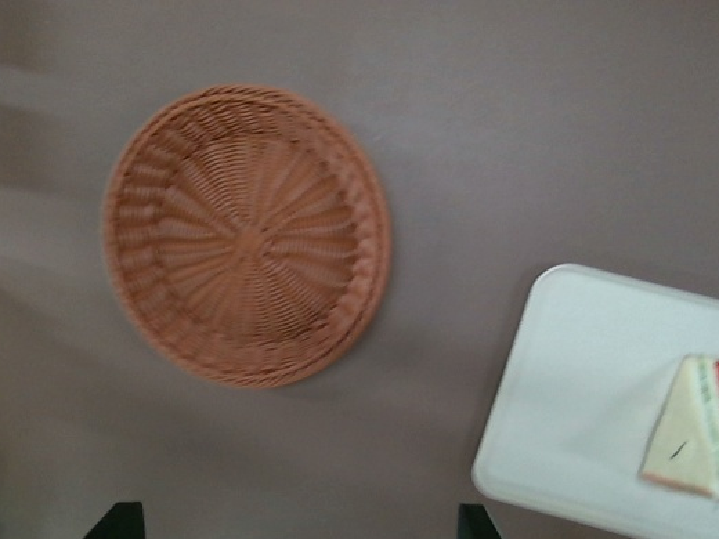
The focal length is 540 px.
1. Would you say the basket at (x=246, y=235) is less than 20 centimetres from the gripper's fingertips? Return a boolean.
False
